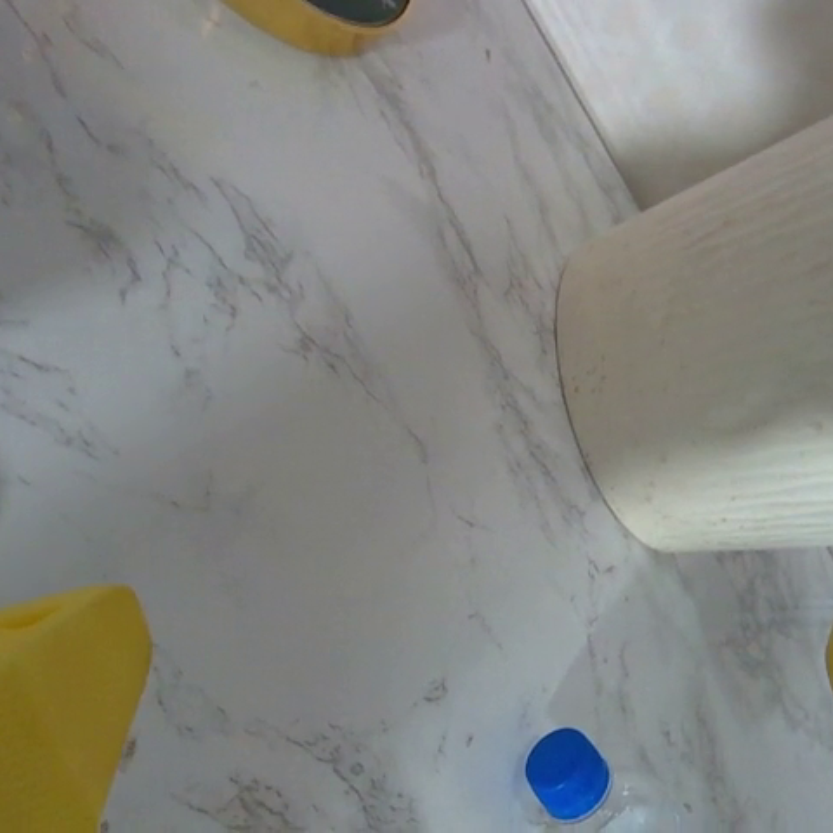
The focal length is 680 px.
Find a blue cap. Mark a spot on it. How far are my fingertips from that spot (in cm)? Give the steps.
Where the fingertips would meet: at (486, 625), depth ~ 9.5 cm
Blue cap: at (566, 774), depth ~ 25.9 cm
Ahead = object depth - fingertip depth = 25.9 - 9.5 = 16.4 cm
Right of the fingertips ~ 3.2 cm
Down from the fingertips ~ 10.9 cm
Distance = sqrt(ahead**2 + right**2 + down**2) = sqrt(16.4**2 + 3.2**2 + 10.9**2) = 20.0 cm
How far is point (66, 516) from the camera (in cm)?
17.3
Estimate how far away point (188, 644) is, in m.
0.190
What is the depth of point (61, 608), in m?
0.082
